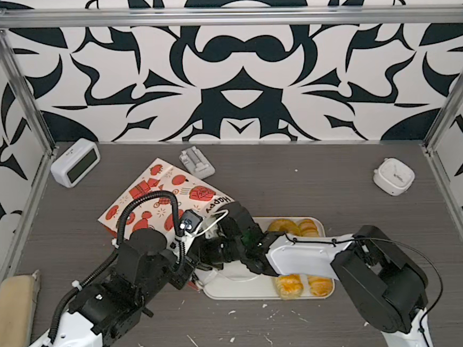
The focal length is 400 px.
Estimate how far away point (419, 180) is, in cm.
111.3
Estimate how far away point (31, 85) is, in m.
1.117
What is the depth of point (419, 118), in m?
1.213
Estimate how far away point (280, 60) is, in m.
1.068
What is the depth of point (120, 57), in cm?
105.4
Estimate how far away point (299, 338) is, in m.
0.867
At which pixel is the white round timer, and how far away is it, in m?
(396, 177), 1.109 m
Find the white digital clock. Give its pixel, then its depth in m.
(72, 167), 1.079 m
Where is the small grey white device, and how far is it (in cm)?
(193, 158), 116.9 cm
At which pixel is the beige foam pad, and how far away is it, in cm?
(13, 319), 84.6 cm
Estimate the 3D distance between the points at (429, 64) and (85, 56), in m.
0.908
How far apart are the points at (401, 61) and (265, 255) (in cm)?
69.0
